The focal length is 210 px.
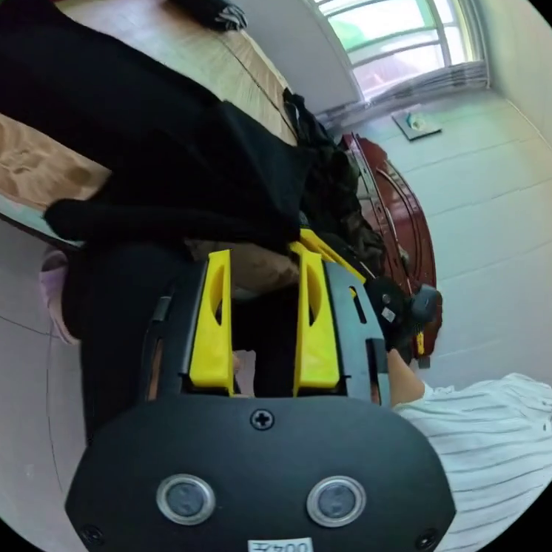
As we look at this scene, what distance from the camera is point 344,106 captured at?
92.22 inches

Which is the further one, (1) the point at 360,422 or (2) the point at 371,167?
(2) the point at 371,167

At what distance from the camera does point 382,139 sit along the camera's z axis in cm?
228.3

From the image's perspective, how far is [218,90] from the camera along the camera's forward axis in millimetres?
461

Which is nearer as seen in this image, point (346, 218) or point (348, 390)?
point (348, 390)

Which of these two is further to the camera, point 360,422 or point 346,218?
point 346,218

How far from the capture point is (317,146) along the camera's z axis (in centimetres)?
109.1

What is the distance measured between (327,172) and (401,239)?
1211 mm

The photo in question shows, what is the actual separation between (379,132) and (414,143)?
579 millimetres

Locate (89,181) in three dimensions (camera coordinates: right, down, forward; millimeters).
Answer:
(-269, -131, 207)

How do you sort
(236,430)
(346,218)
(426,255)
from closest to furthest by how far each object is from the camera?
(236,430) < (346,218) < (426,255)

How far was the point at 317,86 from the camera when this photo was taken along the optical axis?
2.064 metres

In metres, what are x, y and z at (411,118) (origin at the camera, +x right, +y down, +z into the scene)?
(1.951, -2.124, 2.035)

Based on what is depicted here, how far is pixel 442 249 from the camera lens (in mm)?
1642

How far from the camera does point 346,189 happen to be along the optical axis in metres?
0.987

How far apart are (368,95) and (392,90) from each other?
1.257ft

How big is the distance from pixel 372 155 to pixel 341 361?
287.0cm

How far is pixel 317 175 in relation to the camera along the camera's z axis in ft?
3.402

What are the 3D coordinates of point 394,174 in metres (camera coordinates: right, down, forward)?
(1.375, -1.128, 2.014)

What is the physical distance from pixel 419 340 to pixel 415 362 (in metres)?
0.251

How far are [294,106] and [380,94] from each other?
7.541 feet

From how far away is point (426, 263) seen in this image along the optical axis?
1.642 meters

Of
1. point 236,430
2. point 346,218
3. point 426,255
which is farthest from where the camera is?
point 426,255
